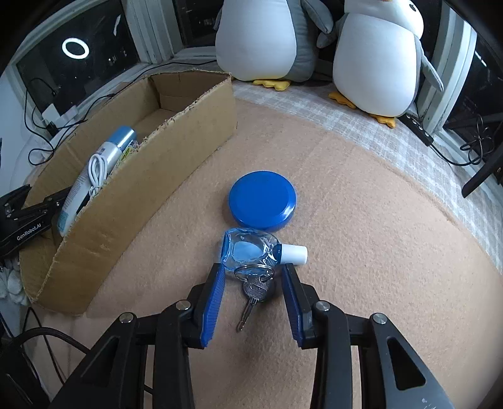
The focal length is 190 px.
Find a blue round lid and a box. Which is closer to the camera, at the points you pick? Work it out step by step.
Blue round lid: at (262, 199), depth ~ 13.9 cm
Box: at (184, 114), depth ~ 11.5 cm
Comparison: 11.5 < 13.9
Closer to the camera: box
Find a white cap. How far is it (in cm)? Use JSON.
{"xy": [295, 254], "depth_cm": 11.9}
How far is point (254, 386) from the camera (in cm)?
9.2
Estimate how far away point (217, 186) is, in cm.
16.3
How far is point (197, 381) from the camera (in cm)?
9.4
